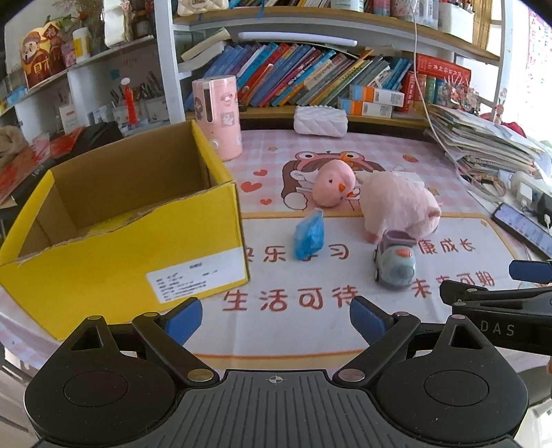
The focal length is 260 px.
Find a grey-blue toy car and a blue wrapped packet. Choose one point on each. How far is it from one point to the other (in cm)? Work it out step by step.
Grey-blue toy car: pixel (394, 262), depth ≈ 22.9 cm
Blue wrapped packet: pixel (309, 235), depth ≈ 26.5 cm
Difference across the image ≈ 8.3 cm
Depth difference = 26.5 - 22.9 = 3.6 cm
Straight-line distance = √(difference across the image² + depth difference²) = √(8.3² + 3.6²) = 9.0 cm
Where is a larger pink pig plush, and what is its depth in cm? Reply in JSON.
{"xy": [396, 205], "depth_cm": 26.3}
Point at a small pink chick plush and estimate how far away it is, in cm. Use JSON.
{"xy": [333, 183], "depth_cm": 32.7}
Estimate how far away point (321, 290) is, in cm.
24.9
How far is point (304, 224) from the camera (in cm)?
28.3
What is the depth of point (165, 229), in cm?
17.6
